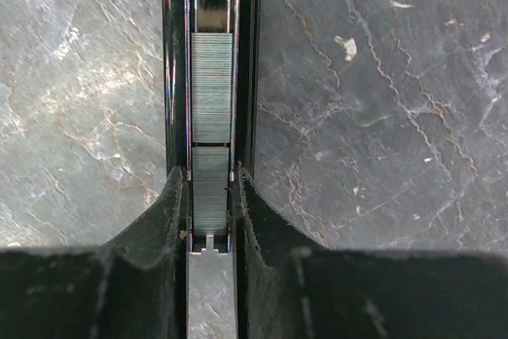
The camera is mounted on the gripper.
<question>Estimate the grey staple strips at 211,95's real width, not how big it looks in the image.</question>
<answer>1.2 cm.</answer>
<question>Measure longest side of the grey staple strips at 211,95.</question>
<answer>3.6 cm.</answer>
<question>How far does the camera sit from the grey staple strips at 211,95?</question>
<answer>12.2 cm.</answer>
